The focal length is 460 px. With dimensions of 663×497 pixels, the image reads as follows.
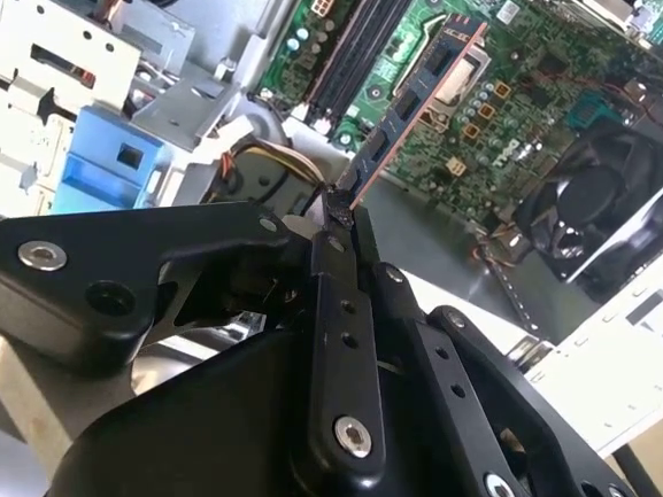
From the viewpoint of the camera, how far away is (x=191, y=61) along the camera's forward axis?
1.158ft

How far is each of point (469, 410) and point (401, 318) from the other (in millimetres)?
27

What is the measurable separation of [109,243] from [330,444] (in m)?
0.05

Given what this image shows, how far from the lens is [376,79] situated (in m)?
0.35

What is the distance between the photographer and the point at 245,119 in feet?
1.12

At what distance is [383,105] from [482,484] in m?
0.33

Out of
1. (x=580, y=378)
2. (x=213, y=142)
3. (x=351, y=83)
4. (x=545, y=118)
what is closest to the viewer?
(x=213, y=142)

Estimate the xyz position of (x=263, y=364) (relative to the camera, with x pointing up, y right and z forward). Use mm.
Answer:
(-20, -12, 78)

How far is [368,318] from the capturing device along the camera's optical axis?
9.2 cm

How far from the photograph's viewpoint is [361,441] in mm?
64

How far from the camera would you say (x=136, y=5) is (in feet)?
0.92

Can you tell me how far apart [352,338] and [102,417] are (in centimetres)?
4.3

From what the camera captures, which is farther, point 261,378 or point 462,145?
point 462,145

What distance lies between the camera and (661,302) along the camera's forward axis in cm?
43.1

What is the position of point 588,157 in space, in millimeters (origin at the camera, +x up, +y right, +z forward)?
(62, 174, 309)

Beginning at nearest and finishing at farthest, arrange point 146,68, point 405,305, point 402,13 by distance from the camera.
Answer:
point 405,305 < point 146,68 < point 402,13

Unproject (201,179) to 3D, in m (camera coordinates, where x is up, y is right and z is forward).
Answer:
(0.047, -0.088, 0.306)

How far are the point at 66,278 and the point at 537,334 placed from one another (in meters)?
0.30

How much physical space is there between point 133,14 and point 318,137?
0.16 metres

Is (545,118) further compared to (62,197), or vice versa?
(545,118)

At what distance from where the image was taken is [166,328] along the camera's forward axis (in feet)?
0.31

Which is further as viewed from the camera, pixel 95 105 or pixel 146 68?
pixel 146 68

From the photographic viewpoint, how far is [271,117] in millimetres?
371
